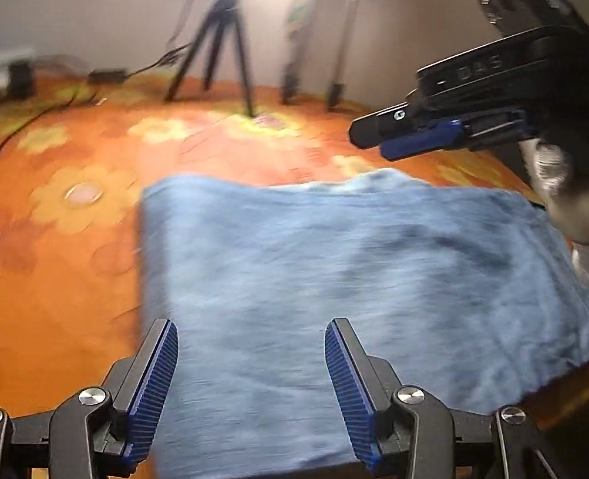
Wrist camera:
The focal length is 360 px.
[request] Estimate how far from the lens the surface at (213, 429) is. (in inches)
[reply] 6.1in
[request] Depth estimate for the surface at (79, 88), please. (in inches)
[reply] 17.7in
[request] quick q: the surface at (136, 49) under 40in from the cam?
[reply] yes
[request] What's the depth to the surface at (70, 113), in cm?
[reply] 38.7cm
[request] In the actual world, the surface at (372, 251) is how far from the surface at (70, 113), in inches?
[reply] 16.1in
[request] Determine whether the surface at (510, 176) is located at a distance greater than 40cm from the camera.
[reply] yes
